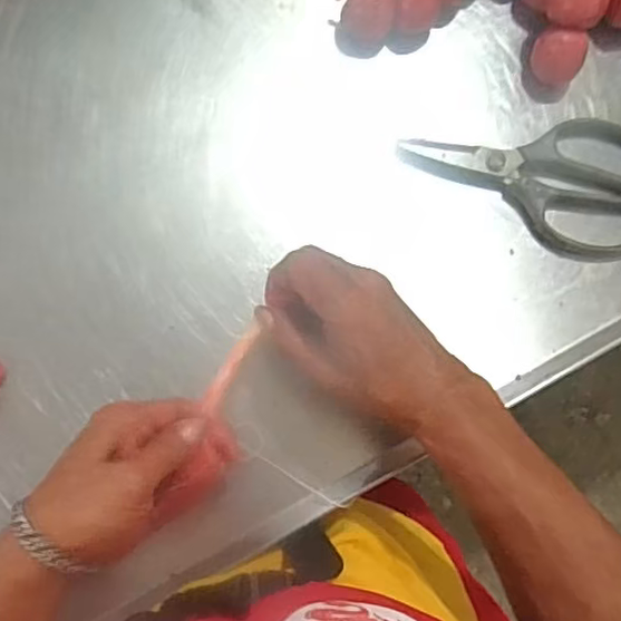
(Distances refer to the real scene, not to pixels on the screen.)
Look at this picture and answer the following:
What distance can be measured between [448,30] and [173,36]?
0.20 meters

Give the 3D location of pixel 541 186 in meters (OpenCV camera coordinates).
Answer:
(0.164, -0.084, 0.510)

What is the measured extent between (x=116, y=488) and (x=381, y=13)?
37.4 centimetres

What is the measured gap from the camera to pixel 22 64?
50.5cm

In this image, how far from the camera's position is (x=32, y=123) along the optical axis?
50.0 centimetres

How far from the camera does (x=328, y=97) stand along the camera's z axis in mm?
519

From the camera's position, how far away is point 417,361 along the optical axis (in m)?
0.40

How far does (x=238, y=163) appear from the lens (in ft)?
1.65

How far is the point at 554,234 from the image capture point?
1.683ft

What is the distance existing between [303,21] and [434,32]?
9.5 centimetres

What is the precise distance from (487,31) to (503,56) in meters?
0.02

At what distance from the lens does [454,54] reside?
1.753 ft

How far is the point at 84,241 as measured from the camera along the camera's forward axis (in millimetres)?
486

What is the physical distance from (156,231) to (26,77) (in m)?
0.14

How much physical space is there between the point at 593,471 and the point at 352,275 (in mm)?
1109

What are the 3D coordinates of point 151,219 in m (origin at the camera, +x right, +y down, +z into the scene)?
(-0.114, -0.061, 0.495)

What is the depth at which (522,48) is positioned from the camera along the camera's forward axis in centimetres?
53.9

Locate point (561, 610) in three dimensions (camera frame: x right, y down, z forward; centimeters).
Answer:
(13.4, 16.1, 34.7)
